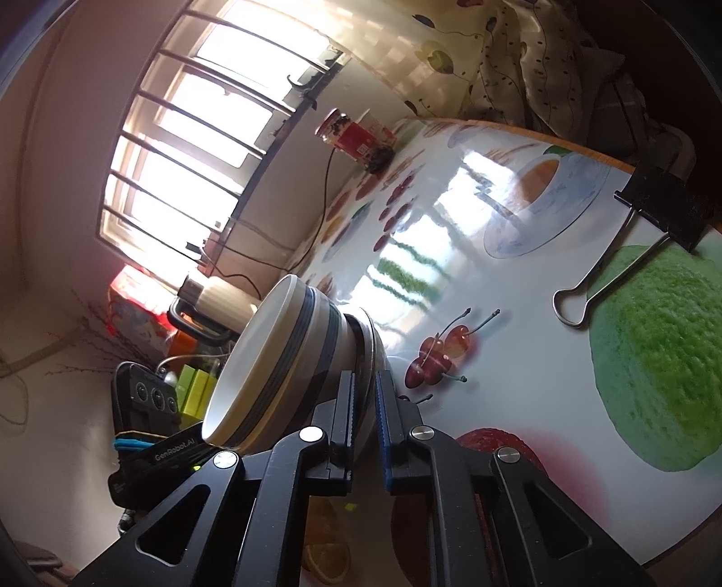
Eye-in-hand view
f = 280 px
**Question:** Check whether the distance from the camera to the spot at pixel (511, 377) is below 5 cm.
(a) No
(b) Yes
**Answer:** a

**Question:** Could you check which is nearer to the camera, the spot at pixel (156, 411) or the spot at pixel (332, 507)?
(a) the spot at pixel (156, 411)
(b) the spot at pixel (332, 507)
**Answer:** b

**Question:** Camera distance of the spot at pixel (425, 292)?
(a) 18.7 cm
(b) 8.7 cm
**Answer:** a

